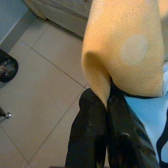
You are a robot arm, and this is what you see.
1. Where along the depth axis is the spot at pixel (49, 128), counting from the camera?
about 829 mm
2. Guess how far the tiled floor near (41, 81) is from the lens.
about 917 mm
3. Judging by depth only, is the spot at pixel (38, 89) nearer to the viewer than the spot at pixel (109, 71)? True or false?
false
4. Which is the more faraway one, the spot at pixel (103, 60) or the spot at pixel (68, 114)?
the spot at pixel (68, 114)
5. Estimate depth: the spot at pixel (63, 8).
about 761 mm
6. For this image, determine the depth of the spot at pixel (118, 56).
about 62 mm
